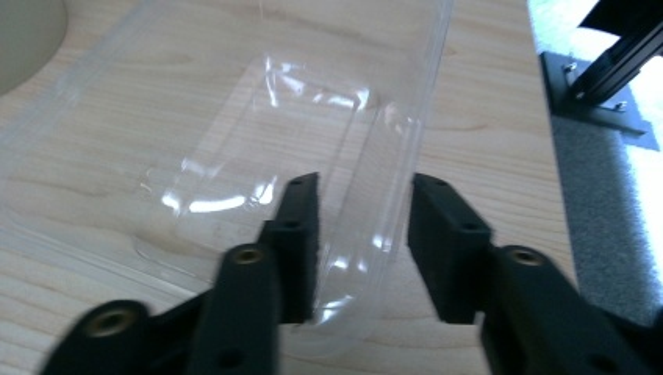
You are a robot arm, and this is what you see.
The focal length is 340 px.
Q: distance camera pixel column 129, row 258
A rough figure will do.
A: About 14 centimeters.
Q: Which would the camera see as farther away: pixel column 361, row 133 or pixel column 372, row 275?
A: Pixel column 361, row 133.
Q: Tell me the distance between pixel column 274, row 288 and pixel column 129, row 258. A rough figure will do.
A: About 11 centimeters.
Q: Depth check: is pixel column 121, row 280 in front of pixel column 307, row 66 from the camera's point of view? Return a boolean.
A: True
